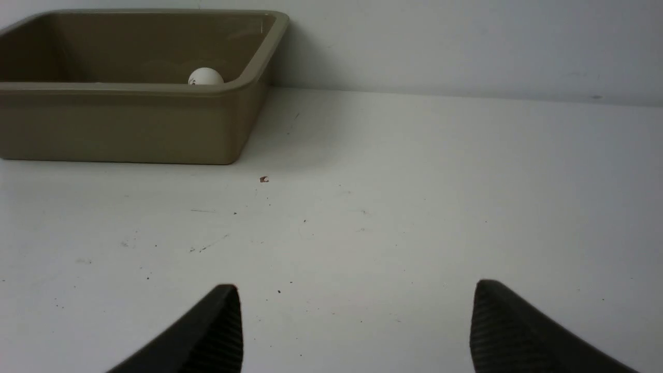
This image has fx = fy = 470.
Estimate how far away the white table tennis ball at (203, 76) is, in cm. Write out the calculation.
Real span ≈ 3.4 cm
Opposite edges: (189, 76), (220, 76)
Apparent span = 220 − 189 = 31 px
Distance from the camera = focal length × real span ÷ apparent span = 470 × 3.4 ÷ 31 = 51.5 cm
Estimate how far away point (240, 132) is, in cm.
43.3
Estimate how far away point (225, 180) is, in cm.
43.1
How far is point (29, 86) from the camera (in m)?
0.391
